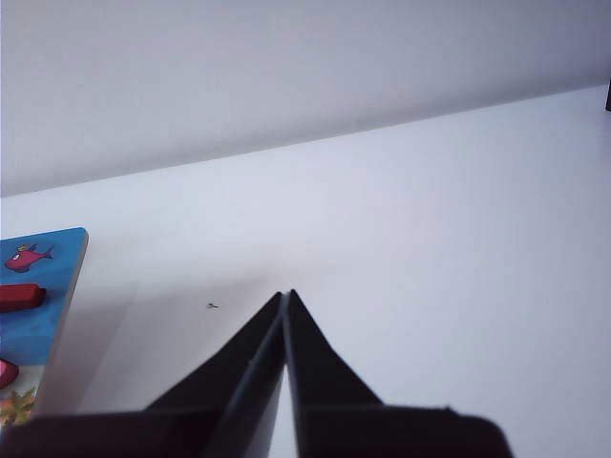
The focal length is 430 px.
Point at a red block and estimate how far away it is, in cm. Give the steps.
Position in the image: (22, 296)
Edges: (21, 284), (23, 309)
Apparent size = √((23 − 21)² + (309 − 284)²) = 25 px
Actual size ≈ 1.5 cm
Depth = focal length × actual size ÷ apparent size = 430 × 1.5 ÷ 25 = 25.8 cm
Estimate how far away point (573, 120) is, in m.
0.498
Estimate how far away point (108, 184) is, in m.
0.551
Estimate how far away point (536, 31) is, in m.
0.550
